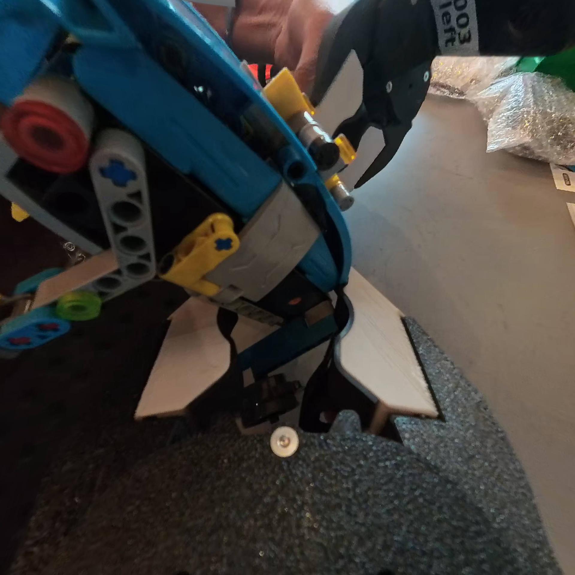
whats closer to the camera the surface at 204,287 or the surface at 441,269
The surface at 204,287
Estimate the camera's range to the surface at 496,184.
267 mm
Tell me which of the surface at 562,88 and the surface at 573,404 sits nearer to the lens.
The surface at 573,404
